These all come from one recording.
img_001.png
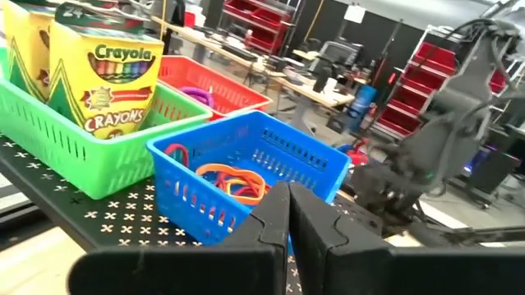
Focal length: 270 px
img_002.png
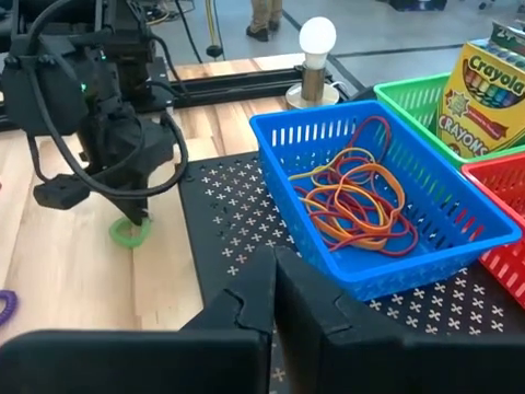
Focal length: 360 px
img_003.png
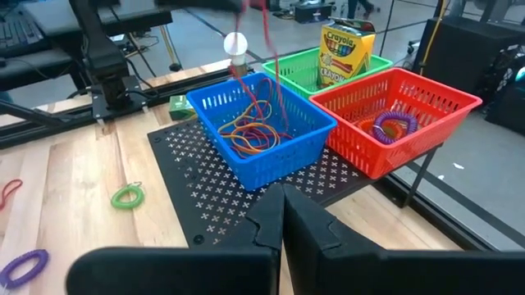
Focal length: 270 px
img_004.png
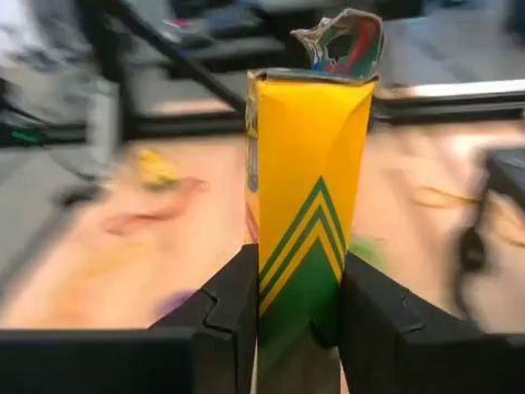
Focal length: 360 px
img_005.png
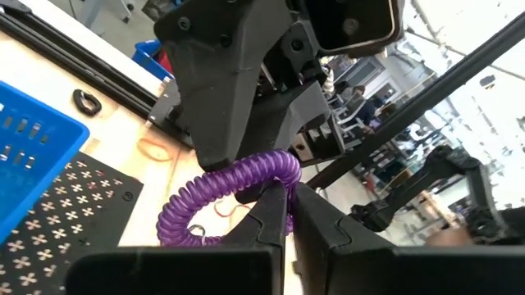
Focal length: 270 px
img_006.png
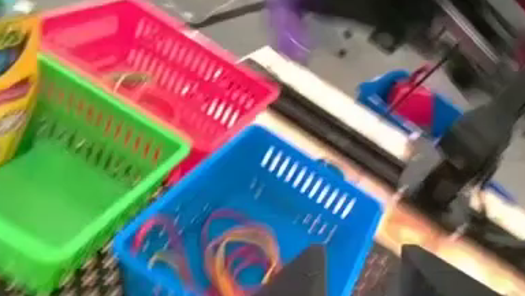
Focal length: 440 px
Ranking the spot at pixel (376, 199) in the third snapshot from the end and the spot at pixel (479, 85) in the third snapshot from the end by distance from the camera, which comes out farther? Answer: spot at pixel (479, 85) in the third snapshot from the end
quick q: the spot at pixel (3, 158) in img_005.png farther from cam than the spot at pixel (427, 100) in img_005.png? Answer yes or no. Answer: No
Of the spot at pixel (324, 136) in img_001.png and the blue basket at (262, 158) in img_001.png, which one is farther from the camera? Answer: spot at pixel (324, 136) in img_001.png
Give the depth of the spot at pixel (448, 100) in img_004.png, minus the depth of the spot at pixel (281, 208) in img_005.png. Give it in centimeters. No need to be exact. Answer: 51
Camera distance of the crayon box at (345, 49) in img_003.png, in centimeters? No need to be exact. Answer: 36
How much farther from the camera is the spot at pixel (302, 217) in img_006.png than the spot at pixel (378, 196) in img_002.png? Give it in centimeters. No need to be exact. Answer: 6
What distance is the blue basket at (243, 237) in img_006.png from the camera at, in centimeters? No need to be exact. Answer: 30
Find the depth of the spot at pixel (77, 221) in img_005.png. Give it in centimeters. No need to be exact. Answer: 19
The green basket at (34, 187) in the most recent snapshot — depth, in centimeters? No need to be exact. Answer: 29
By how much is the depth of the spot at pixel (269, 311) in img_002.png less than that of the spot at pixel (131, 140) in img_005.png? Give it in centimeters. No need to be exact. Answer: 41
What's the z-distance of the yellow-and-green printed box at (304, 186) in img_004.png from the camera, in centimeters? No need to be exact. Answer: 8
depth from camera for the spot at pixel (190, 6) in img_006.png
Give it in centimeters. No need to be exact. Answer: 278
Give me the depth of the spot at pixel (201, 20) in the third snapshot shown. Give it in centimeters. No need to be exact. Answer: 457
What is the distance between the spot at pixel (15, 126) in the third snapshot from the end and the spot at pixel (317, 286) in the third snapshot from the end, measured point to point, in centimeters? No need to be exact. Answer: 72
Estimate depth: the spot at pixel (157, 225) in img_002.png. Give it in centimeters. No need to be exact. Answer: 44
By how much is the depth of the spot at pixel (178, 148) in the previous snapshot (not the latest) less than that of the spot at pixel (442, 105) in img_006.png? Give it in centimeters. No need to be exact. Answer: 157
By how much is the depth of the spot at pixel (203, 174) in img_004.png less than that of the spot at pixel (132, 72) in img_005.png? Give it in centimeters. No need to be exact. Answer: 11
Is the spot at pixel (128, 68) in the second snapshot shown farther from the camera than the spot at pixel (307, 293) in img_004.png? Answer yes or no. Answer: Yes
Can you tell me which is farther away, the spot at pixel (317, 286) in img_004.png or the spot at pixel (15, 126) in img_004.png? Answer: spot at pixel (15, 126) in img_004.png
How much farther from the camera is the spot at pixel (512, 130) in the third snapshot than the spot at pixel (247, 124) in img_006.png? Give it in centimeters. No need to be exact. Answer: 155
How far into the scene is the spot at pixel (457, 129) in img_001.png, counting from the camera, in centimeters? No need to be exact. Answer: 31
